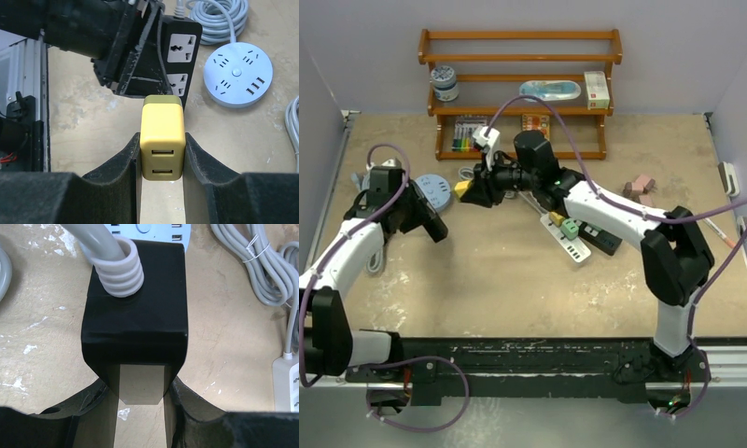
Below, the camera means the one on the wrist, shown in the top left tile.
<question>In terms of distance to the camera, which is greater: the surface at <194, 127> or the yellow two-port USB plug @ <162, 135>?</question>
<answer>The surface at <194, 127>, by depth.</answer>
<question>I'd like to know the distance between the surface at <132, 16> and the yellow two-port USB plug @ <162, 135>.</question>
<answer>The distance is about 12.3 centimeters.</answer>
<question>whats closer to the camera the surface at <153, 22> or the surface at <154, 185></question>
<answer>The surface at <153, 22> is closer.</answer>
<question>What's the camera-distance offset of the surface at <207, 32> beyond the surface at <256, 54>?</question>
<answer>Roughly 5.0 centimeters.</answer>
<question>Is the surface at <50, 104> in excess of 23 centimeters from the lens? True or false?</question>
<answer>True</answer>
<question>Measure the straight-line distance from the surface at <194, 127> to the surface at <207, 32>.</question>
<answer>About 17.7 centimeters.</answer>
